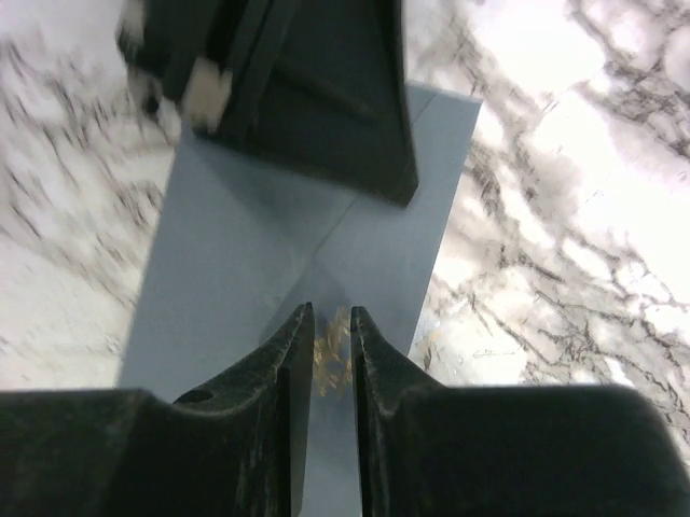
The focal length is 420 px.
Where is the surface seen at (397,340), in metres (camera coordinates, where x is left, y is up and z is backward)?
(-0.020, -0.032, -0.169)

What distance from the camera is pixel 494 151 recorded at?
0.543 feet

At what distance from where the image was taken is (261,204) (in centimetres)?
16.5

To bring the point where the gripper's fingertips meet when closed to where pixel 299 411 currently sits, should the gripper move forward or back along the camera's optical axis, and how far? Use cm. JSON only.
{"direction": "back", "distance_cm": 4.1}

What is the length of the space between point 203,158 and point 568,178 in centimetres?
14.4

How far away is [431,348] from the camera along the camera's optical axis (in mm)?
170

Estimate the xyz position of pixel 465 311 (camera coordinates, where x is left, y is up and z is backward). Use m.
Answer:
(-0.047, -0.020, -0.169)

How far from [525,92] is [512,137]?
18mm

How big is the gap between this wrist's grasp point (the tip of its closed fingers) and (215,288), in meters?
0.051

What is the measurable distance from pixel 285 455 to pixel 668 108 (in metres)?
0.188

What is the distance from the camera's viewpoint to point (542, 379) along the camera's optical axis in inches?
6.69

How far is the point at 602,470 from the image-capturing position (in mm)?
30

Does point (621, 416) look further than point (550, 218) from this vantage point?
No

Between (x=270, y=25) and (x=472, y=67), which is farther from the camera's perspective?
(x=472, y=67)

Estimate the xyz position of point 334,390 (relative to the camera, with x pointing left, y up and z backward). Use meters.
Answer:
(0.005, -0.052, -0.170)

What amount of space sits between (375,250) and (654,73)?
12.9 cm

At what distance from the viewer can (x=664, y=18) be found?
6.39 inches

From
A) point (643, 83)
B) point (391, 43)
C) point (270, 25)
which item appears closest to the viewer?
point (270, 25)

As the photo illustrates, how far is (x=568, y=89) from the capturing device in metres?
0.164

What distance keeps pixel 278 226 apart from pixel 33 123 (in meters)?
0.107

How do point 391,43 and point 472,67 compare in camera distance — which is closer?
point 391,43

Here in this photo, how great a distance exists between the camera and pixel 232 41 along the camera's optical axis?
8.7 centimetres

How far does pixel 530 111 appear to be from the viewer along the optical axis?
165 mm

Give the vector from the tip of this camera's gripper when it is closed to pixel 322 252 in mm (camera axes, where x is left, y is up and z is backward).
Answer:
(4, 23, -17)

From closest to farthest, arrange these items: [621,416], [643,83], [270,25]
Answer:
[621,416], [270,25], [643,83]

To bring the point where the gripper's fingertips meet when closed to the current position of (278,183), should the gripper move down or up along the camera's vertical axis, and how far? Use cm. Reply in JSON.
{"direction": "up", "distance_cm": 5.0}
